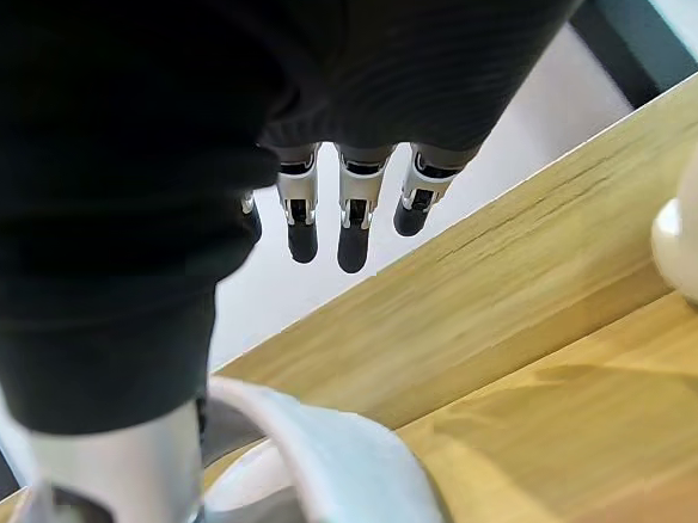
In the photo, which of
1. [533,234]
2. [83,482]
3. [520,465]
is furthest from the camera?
[533,234]

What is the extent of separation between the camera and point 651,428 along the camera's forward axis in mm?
94

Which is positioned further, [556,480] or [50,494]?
[556,480]

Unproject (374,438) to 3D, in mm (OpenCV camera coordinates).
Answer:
(9, 63, 126)

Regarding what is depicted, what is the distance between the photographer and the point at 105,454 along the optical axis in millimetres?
58

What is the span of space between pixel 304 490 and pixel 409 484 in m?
0.046

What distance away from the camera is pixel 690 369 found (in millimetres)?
105

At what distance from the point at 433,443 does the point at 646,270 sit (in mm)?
130

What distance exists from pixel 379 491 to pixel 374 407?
99mm

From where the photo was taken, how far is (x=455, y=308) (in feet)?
0.655

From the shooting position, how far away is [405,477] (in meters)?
0.119

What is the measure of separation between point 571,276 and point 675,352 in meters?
0.074

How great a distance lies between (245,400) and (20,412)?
6.7 centimetres

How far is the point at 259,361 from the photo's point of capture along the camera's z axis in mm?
223

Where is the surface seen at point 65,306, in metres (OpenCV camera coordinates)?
(-0.039, 0.006, 0.046)

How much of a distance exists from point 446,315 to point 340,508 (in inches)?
5.13

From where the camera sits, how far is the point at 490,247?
0.198m

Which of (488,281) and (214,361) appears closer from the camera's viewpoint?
(488,281)

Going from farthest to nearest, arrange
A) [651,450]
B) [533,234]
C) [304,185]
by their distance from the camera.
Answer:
[533,234] → [304,185] → [651,450]

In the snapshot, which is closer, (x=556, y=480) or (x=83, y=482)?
(x=83, y=482)

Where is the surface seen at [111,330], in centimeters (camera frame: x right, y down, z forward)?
(-3.5, 1.0, 5.1)

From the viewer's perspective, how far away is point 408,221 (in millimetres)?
167

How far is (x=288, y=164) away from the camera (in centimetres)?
11.6
